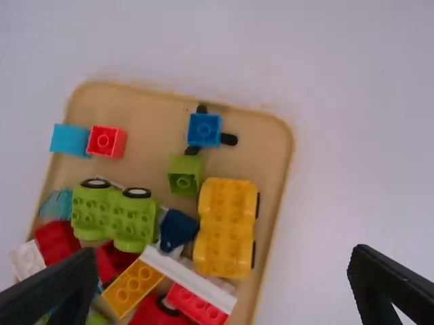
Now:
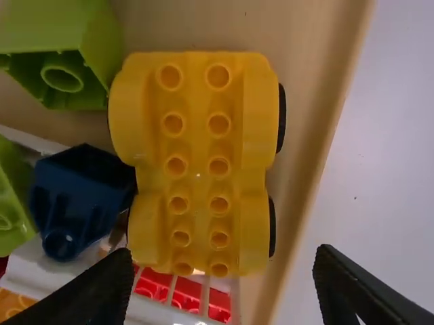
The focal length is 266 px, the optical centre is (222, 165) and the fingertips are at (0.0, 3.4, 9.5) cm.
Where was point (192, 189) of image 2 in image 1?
[223, 229]
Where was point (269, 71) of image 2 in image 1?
[254, 187]
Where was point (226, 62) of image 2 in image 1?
[240, 183]
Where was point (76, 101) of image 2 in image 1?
[183, 190]
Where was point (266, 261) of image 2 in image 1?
[248, 269]
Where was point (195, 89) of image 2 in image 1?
[228, 192]
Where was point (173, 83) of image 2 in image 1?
[221, 189]
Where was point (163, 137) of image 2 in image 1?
[214, 207]
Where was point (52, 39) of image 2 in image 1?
[187, 170]
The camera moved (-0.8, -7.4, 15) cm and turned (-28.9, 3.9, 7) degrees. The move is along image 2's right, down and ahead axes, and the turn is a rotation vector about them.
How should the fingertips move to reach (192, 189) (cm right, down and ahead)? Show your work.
Match in image 1: (223, 229)
Lens distortion: small
Without the rotation = (223, 229) rotated by (28.9, -3.9, -7) degrees = (204, 93)
Parallax in y = 93 − 189 = -96 px
Pixels from centre = 93 − 165 = -72 px
Depth = (focal length × move down − pixels from centre × move ahead) / parallax = (266 × (-7.4) − (-72) × 15) / (-96) = (-1968.4 − (-1080)) / (-96) = -888.4 / (-96) = 9.3 cm
Right of the camera = (x − centre x) × depth / focal length = (192 − 222) × 9.3 / 266 = -1.0 cm
Down from the camera = (y − centre y) × depth / focal length = (189 − 165) × 9.3 / 266 = 0.8 cm
From the fingertips = (right, down, depth) − fingertips = (-1.0, 0.8, 9.3) − (0.0, 3.4, 9.5) = (-1.0, -2.6, -0.2) cm
Would the fingertips close on that exact spot? no
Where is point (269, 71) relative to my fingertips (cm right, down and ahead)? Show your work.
Match in image 1: (254, 187)
Lens distortion: small, but the shift is too small to rely on once the turn is undone
Depth ≈ 8.8 cm
Right of the camera = (x − centre x) × depth / focal length = (269 − 222) × 8.8 / 266 = 1.6 cm
Down from the camera = (y − centre y) × depth / focal length = (71 − 165) × 8.8 / 266 = -3.1 cm
From the fingertips = (right, down, depth) − fingertips = (1.6, -3.1, 8.8) − (0.0, 3.4, 9.5) = (1.6, -6.5, -0.7) cm
Would the fingertips close on that exact spot? no
